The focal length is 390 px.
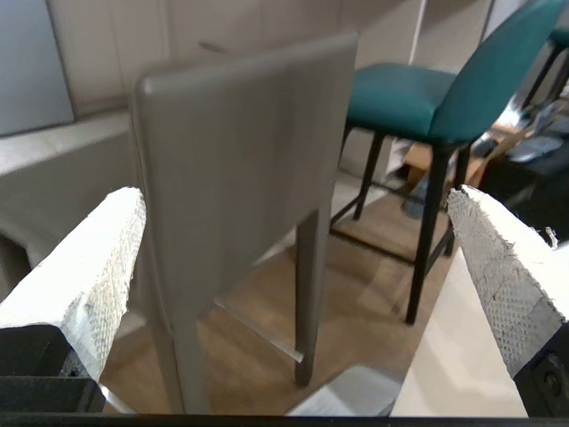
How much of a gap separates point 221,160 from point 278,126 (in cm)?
9.0

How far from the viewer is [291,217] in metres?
0.506

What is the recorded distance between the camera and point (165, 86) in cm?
26.4

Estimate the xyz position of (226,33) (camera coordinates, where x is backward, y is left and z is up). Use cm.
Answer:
(-214.1, 32.4, 100.6)

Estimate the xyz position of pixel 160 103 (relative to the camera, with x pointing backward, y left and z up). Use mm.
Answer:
(-266, 87, 77)

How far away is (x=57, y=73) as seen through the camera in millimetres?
2025

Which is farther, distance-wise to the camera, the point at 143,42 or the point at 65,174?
the point at 143,42

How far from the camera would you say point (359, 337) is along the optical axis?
1061 mm

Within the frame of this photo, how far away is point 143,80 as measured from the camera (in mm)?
263

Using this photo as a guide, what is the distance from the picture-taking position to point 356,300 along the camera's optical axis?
1170 millimetres

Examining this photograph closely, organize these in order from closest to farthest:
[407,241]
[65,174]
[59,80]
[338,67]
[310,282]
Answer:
[338,67]
[65,174]
[310,282]
[407,241]
[59,80]

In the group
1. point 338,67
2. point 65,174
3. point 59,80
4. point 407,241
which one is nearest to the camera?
point 338,67

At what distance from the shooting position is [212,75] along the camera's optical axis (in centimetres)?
28.9

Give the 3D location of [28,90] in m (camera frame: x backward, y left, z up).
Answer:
(-1.962, 1.356, 0.653)

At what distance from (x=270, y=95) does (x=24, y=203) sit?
1.268 feet

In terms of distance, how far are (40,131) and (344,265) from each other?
1.864 metres

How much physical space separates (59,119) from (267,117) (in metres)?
2.207

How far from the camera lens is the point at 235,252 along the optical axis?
413 millimetres

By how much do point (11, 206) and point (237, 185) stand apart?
362 millimetres

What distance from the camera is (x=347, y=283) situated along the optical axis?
1231 millimetres

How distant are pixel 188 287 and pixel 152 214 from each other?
9.4 cm

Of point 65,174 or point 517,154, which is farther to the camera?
point 517,154

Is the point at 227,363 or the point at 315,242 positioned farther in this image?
the point at 227,363
